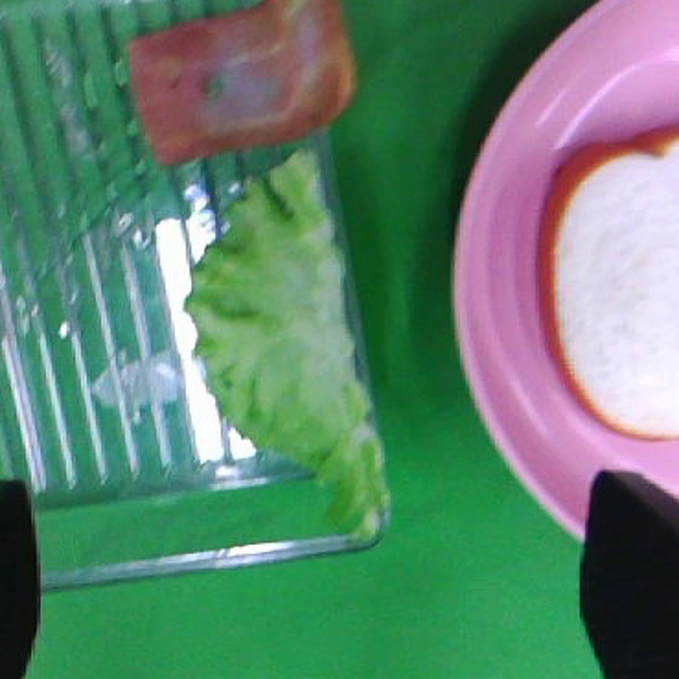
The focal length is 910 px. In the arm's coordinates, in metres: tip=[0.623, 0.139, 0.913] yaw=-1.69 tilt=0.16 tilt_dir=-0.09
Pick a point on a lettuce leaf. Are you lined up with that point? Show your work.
Lettuce leaf: pixel (276, 346)
Spot straight below the gripper: (300, 290)
Gap right in the image ≈ -0.007 m
Gap up in the image ≈ -0.019 m
Image right, in the arm's axes = (cos(yaw), sin(yaw)) = (cos(-1.69), sin(-1.69)) = (-0.119, -0.993)
Image up, in the arm's axes = (-sin(yaw), cos(yaw)) = (0.993, -0.119)
Move = gap right × image right + gap up × image up = -0.007 × (-0.119, -0.993) + (-0.019) × (0.993, -0.119) = (-0.018, 0.009) m
Target = tip + move = (0.623, 0.139) + (-0.018, 0.009) = (0.605, 0.148) m
Length of the move = √((-0.018)² + 0.009²) = 0.02012 m
Lined up (within 0.02 m)? 0.02012 ≥ 0.02, so no
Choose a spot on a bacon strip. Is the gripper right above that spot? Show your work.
Bacon strip: pixel (256, 76)
Spot straight below the gripper: (300, 290)
Gap right in the image ≈ -0.014 m
Gap up in the image ≈ 0.067 m
Image right, in the arm's axes = (cos(yaw), sin(yaw)) = (cos(-1.69), sin(-1.69)) = (-0.119, -0.993)
Image up, in the arm's axes = (-sin(yaw), cos(yaw)) = (0.993, -0.119)
Move = gap right × image right + gap up × image up = -0.014 × (-0.119, -0.993) + 0.067 × (0.993, -0.119) = (0.068, 0.006) m
Target = tip + move = (0.623, 0.139) + (0.068, 0.006) = (0.691, 0.145) m
Length of the move = √(0.068² + 0.006²) = 0.068 m
Lined up (within 0.02 m)? 0.068 ≥ 0.02, so no
